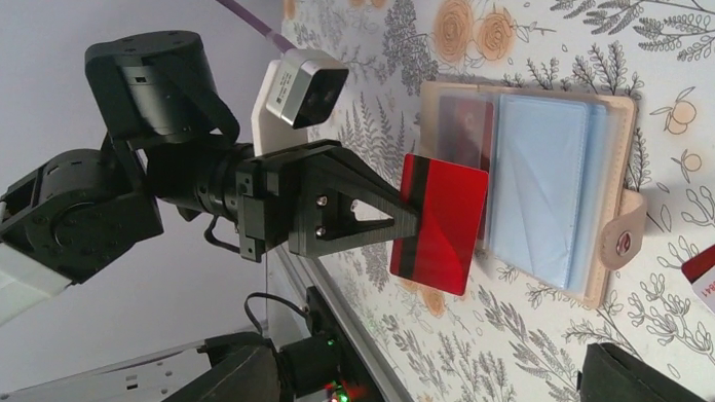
How much space is there between your fingertips and the dark red VIP card located at <443, 189> in cm?
around 18.1 cm
